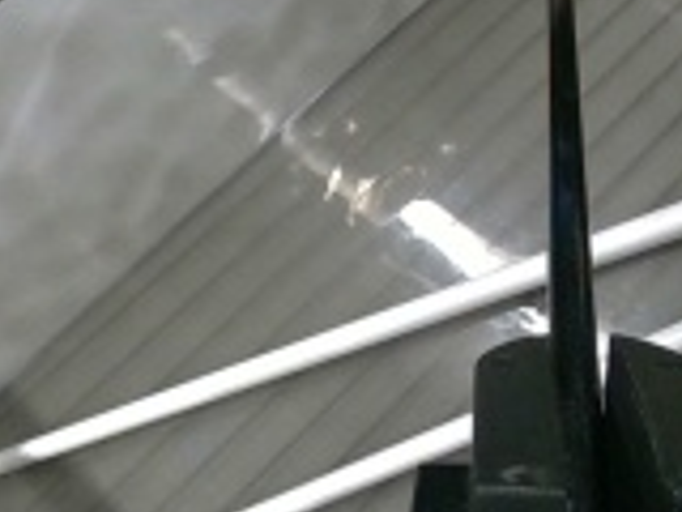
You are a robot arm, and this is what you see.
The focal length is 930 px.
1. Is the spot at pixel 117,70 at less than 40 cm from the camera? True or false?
true
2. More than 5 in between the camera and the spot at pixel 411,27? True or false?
true
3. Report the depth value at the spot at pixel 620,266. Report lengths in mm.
193 mm
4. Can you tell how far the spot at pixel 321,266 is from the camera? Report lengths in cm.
20.8 cm
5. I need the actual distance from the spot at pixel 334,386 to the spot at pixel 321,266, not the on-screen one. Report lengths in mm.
28 mm
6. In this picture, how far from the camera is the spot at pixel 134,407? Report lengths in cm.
20.0 cm
